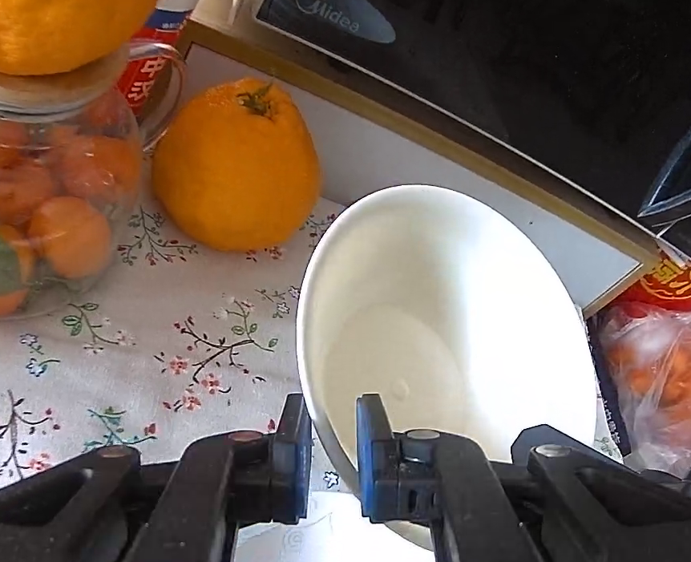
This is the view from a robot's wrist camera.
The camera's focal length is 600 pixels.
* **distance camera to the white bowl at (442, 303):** 0.203 m
